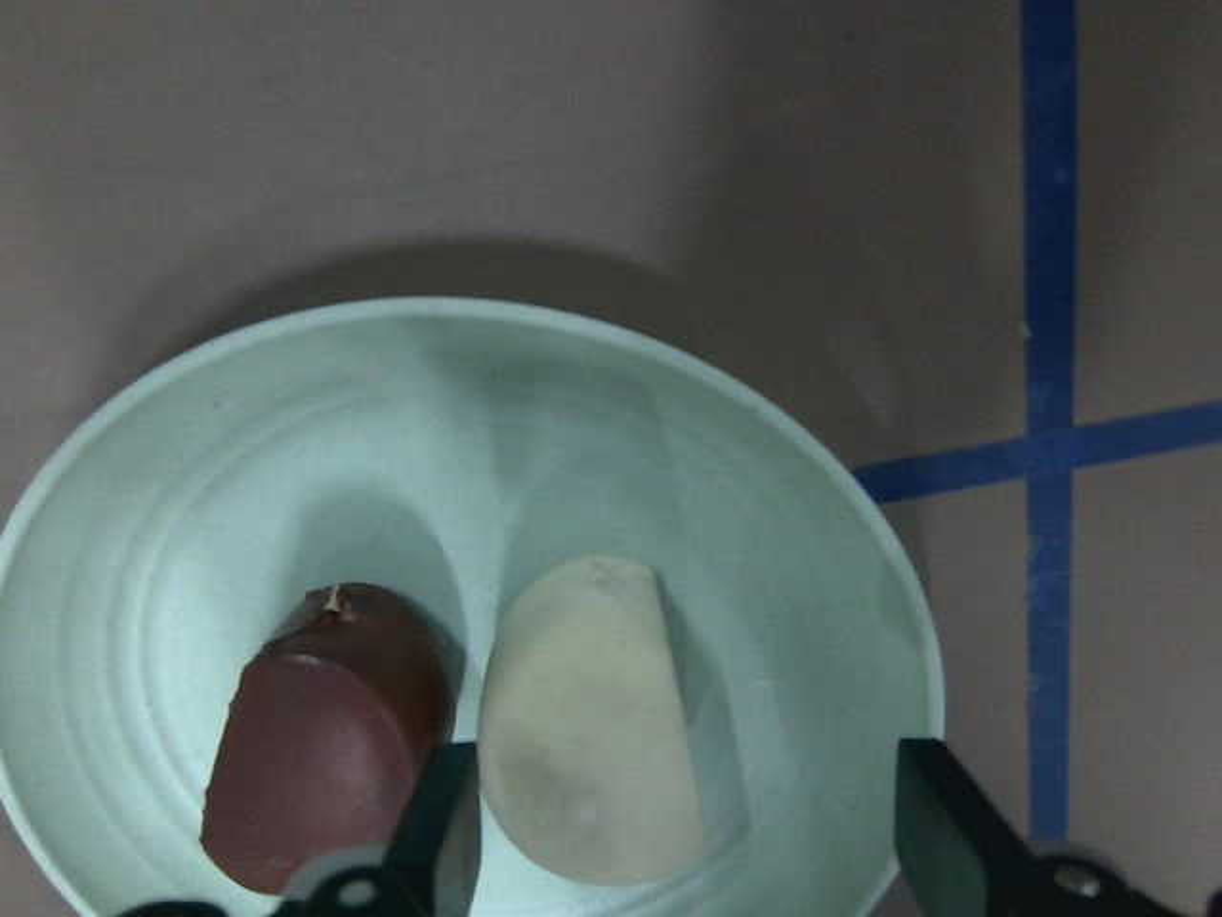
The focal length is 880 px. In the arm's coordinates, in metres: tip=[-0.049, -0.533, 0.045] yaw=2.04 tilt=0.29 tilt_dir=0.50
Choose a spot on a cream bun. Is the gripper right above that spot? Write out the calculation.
Cream bun: pixel (583, 747)
Spot straight below the gripper: (679, 739)
Offset right in the image ≈ -0.019 m
Offset up in the image ≈ 0.003 m
Image right, in the arm's axes = (cos(yaw), sin(yaw)) = (cos(2.04), sin(2.04)) = (-0.452, 0.892)
Image up, in the arm's axes = (-sin(yaw), cos(yaw)) = (-0.892, -0.452)
Move = offset right × image right + offset up × image up = -0.019 × (-0.452, 0.892) + 0.003 × (-0.892, -0.452) = (0.006, -0.018) m
Target = tip + move = (-0.049, -0.533) + (0.006, -0.018) = (-0.043, -0.551) m
Distance to move = √(0.006² + (-0.018)²) = 0.019 m
Lined up (within 0.02 m)? 0.019 < 0.02, so yes
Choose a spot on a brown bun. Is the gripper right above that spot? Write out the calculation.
Brown bun: pixel (327, 767)
Spot straight below the gripper: (679, 739)
Offset right in the image ≈ -0.067 m
Offset up in the image ≈ -0.001 m
Image right, in the arm's axes = (cos(yaw), sin(yaw)) = (cos(2.04), sin(2.04)) = (-0.452, 0.892)
Image up, in the arm's axes = (-sin(yaw), cos(yaw)) = (-0.892, -0.452)
Move = offset right × image right + offset up × image up = -0.067 × (-0.452, 0.892) + (-0.001) × (-0.892, -0.452) = (0.031, -0.059) m
Target = tip + move = (-0.049, -0.533) + (0.031, -0.059) = (-0.018, -0.592) m
Distance to move = √(0.031² + (-0.059)²) = 0.067 m
Lined up (within 0.02 m)? 0.067 ≥ 0.02, so no
